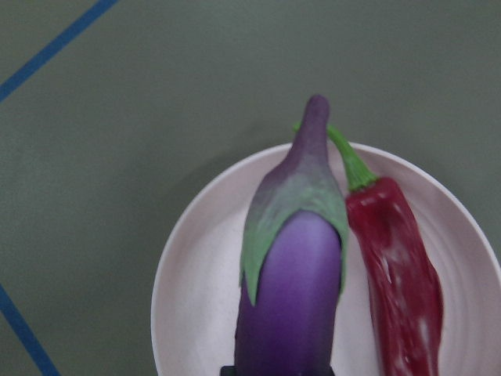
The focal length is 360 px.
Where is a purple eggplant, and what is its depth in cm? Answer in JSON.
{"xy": [293, 258], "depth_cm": 11.0}
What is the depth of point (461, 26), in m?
0.241
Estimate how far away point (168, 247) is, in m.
0.214
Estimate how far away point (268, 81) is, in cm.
24.7
